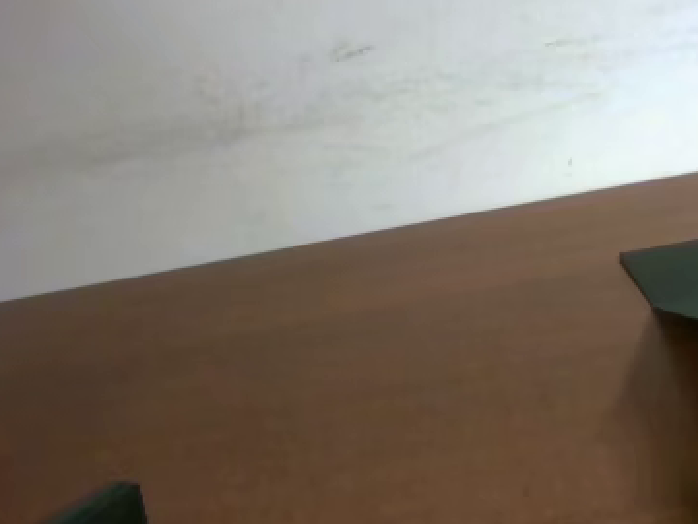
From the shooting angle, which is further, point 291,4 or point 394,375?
point 291,4

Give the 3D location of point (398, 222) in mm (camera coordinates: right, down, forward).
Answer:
(51, -39, 634)

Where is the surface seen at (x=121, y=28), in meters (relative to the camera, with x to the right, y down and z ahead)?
(-0.188, -0.196, 0.574)

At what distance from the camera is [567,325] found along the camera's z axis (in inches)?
16.45

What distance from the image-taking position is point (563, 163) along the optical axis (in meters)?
0.596

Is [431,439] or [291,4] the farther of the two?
[291,4]

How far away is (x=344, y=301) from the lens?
524 millimetres

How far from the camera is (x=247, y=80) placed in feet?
1.917

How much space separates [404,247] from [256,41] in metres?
0.219

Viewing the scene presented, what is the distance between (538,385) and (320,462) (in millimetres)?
136

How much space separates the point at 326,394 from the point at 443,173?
279 millimetres

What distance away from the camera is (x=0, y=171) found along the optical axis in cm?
63.6

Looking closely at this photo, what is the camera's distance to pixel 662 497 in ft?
0.898

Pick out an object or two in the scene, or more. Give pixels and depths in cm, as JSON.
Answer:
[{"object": "pale wall", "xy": [408, 72], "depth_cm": 57.0}]

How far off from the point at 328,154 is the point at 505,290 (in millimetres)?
226

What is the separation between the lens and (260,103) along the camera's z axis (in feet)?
1.944

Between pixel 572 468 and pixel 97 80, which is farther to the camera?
pixel 97 80

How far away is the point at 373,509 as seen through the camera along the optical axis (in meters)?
0.318
